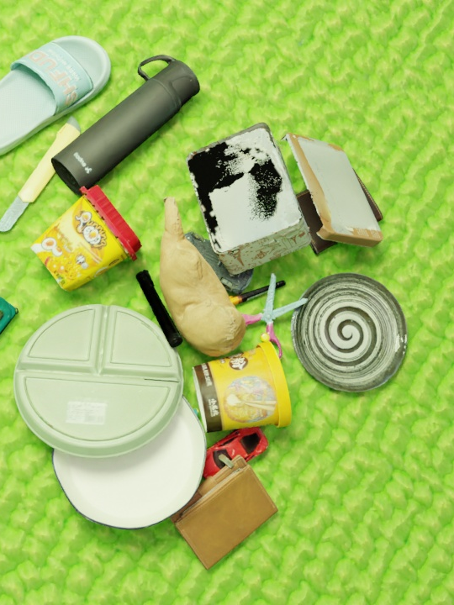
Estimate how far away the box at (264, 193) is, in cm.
109.1
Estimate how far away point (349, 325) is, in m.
1.128
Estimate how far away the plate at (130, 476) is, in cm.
103.7
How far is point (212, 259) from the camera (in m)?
1.104
